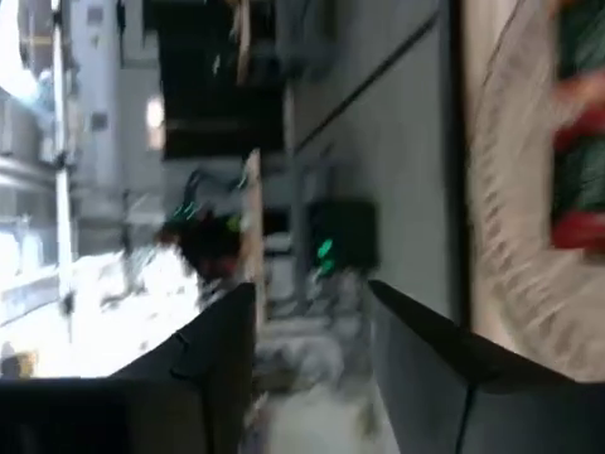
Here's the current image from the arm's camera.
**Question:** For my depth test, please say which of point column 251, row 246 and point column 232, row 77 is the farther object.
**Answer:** Point column 232, row 77 sits farther back.

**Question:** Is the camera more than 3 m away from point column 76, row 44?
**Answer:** Yes.

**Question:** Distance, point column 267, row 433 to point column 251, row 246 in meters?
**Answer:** It's about 1.79 m.

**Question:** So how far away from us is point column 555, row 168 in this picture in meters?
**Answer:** That's 0.22 m.

